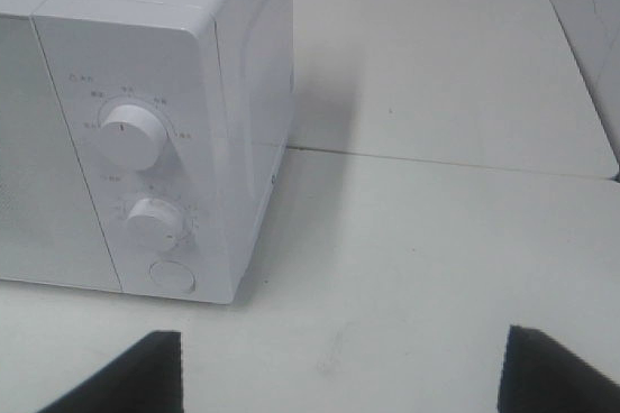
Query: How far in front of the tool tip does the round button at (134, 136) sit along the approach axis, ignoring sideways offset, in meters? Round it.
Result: 0.23
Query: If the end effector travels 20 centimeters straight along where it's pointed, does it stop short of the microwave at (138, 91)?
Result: Yes.
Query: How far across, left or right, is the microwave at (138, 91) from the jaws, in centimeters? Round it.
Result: 12 left
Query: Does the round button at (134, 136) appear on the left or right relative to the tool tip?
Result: left
